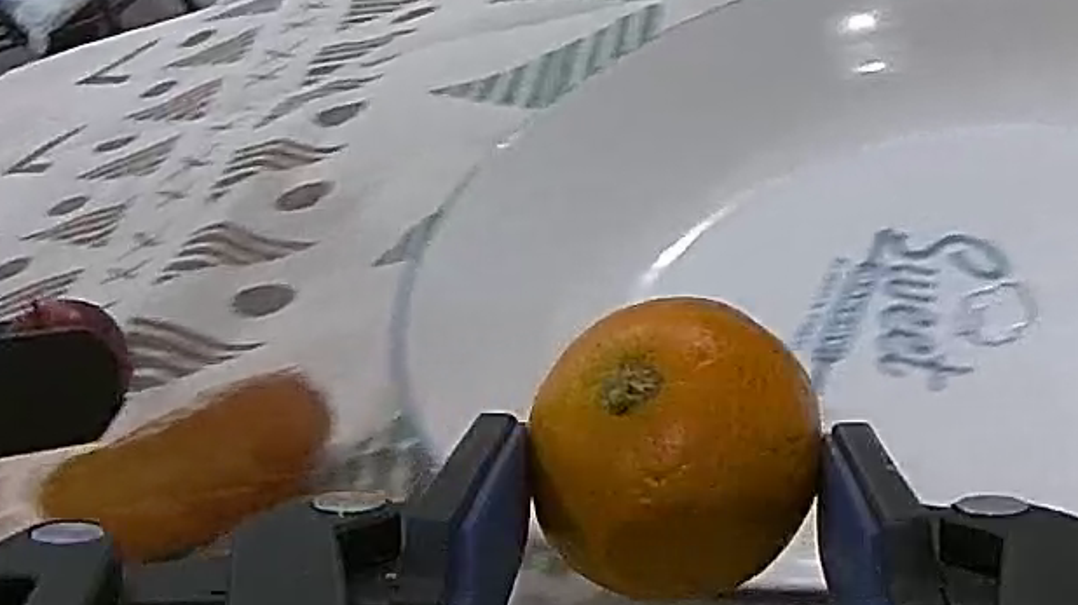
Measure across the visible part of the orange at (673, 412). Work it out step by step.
Real size ≈ 3.2 cm
Opposite edges: (666, 299), (687, 600)
Size in pixels = sqrt((687 - 666)^2 + (600 - 299)^2) = 302 px
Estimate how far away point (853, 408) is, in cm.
25.1
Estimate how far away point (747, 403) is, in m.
0.128
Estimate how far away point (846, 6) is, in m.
0.337
